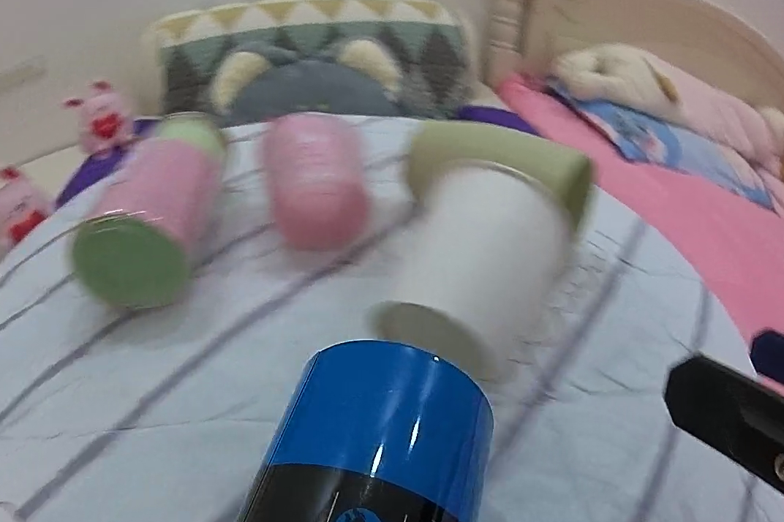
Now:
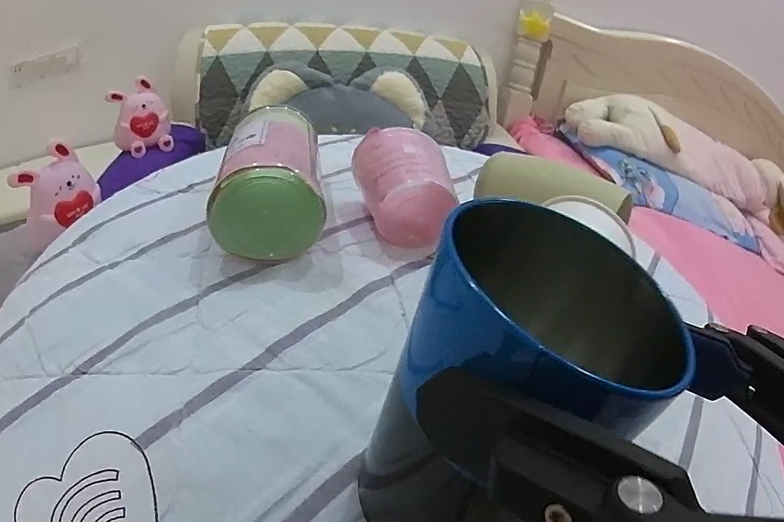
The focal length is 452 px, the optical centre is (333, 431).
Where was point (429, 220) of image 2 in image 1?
[333, 218]
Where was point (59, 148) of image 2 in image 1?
[8, 171]
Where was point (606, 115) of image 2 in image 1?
[597, 67]
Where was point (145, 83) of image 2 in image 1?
[103, 85]
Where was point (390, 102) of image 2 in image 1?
[361, 72]
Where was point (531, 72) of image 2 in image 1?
[512, 27]
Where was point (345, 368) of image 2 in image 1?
[213, 420]
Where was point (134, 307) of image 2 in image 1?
[31, 362]
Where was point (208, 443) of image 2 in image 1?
[75, 514]
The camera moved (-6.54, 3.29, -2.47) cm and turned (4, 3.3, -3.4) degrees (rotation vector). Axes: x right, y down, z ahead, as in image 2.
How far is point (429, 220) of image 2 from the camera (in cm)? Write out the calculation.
Same point in image 1: (333, 218)
Lens distortion: too large to triangulate
Depth by eye ~ 25.0 cm
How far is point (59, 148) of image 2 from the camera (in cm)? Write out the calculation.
Same point in image 1: (8, 171)
Lens distortion: too large to triangulate
Depth by eye ~ 39.8 cm
